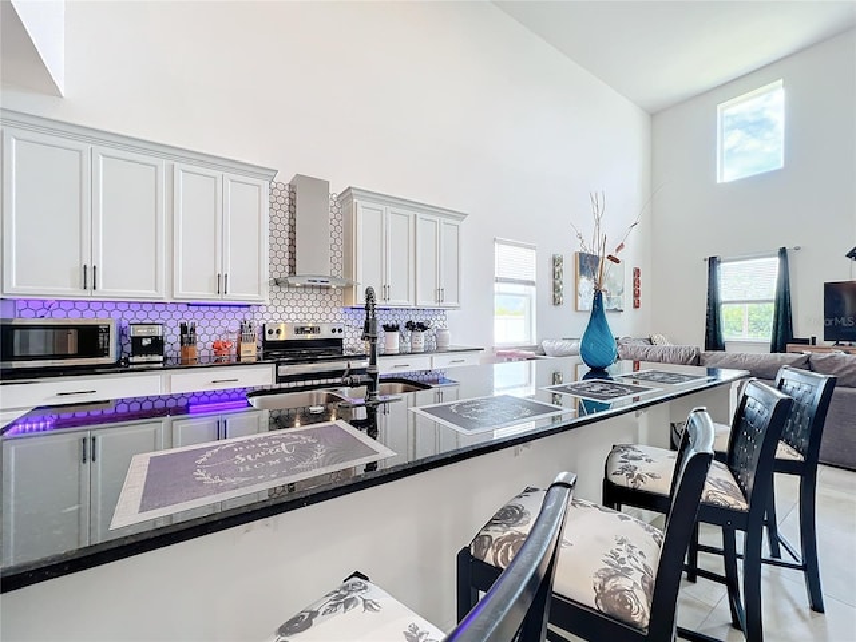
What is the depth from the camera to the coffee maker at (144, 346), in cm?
252.7
